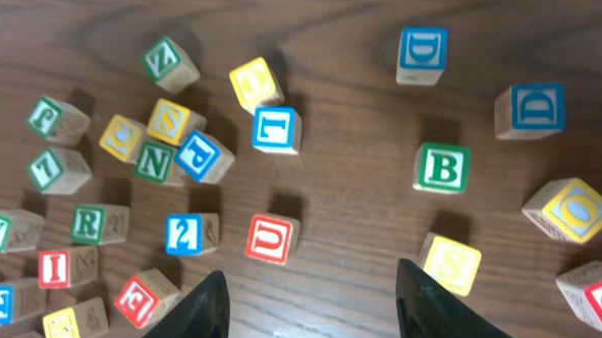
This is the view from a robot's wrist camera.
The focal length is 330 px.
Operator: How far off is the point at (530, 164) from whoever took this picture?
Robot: 233 millimetres
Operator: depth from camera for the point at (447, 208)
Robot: 241 millimetres
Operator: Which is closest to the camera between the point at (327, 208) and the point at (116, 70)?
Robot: the point at (327, 208)
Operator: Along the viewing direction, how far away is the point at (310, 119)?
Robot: 268 millimetres
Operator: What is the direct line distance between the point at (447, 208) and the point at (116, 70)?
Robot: 314 millimetres
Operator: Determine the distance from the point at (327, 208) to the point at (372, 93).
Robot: 97 millimetres
